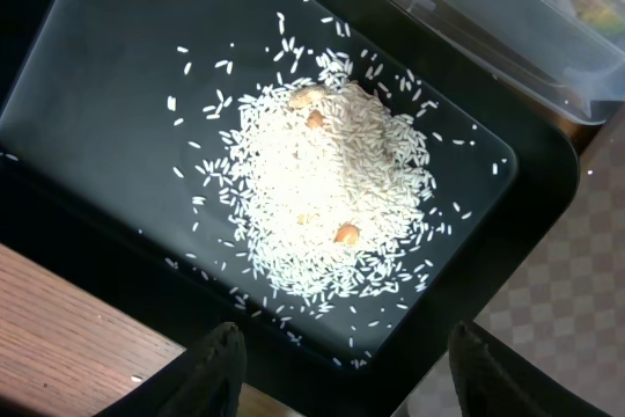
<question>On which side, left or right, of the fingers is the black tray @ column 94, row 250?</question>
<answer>left</answer>
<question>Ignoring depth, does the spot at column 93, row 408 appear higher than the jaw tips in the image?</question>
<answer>no</answer>
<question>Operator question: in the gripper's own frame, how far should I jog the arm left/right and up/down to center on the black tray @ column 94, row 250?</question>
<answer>0.134 meters to the left / 0.037 meters down</answer>
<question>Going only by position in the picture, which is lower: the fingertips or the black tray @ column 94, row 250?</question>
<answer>the fingertips</answer>
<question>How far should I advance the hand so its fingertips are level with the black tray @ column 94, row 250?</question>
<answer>0.100 meters</answer>
